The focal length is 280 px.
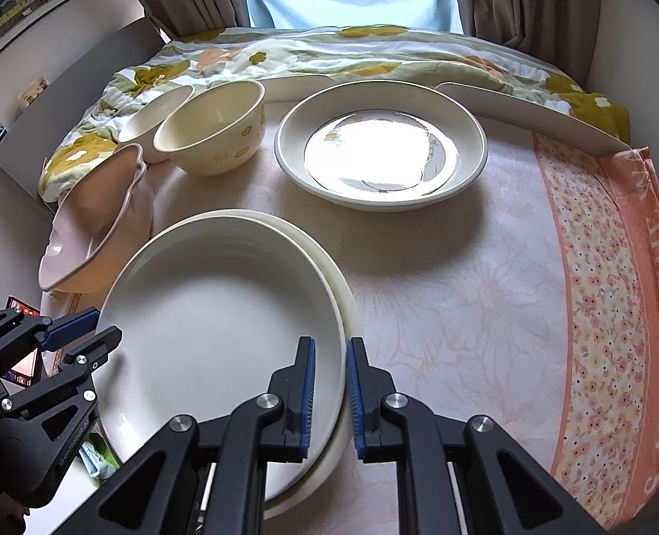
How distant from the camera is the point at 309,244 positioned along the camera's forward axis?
5.75 inches

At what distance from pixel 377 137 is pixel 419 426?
0.722ft

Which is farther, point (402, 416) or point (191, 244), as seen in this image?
point (191, 244)

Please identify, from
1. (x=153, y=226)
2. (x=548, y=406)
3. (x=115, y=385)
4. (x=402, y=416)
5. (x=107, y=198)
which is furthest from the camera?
(x=107, y=198)

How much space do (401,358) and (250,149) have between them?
7.79 inches

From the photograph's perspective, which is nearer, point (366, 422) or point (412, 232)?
point (366, 422)

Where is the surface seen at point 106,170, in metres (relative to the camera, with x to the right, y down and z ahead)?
(-0.255, -0.114, 0.231)

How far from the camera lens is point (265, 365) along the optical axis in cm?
13.8

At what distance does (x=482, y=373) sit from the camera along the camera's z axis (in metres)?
0.129

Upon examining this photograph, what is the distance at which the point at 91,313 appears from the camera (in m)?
0.143

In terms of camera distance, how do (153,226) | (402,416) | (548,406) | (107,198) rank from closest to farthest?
(402,416)
(548,406)
(153,226)
(107,198)

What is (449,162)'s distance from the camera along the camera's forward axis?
0.199 metres

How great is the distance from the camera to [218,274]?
0.558 ft

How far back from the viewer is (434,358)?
0.453 feet

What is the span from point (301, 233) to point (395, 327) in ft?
0.239

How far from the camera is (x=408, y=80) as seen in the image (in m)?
0.487

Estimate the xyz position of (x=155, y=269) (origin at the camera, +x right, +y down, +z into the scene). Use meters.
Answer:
(-0.126, 0.001, 0.176)

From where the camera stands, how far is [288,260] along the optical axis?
15.1 cm

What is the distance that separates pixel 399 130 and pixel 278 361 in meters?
0.209

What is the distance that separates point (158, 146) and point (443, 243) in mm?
241

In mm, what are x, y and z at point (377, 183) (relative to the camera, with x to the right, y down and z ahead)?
(35, -61, 197)

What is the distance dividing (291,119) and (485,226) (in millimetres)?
179
